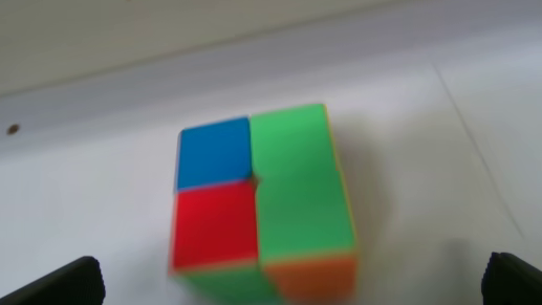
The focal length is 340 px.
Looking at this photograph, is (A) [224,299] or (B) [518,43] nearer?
(A) [224,299]

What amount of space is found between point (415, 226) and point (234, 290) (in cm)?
7.9

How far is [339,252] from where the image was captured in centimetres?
9.4

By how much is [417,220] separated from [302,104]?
0.088 meters

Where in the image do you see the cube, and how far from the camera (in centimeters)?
(263,205), 10.6 centimeters

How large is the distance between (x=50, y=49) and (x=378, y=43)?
0.211 metres

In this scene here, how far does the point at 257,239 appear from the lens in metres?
0.100

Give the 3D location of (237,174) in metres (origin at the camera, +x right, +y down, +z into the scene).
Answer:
(-0.011, 0.007, 0.115)

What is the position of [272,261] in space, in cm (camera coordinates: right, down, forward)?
(0.0, 3.1, 9.6)

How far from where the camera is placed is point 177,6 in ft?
0.698

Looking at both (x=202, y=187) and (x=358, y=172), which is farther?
(x=358, y=172)

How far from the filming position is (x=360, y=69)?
20.1 centimetres

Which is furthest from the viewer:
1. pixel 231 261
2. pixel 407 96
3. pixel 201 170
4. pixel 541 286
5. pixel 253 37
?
pixel 253 37

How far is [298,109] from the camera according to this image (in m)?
0.127

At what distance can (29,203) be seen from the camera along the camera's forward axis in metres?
0.194

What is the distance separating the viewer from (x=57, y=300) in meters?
0.077

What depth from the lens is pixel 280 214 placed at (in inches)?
4.08

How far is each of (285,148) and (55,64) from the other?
0.202m
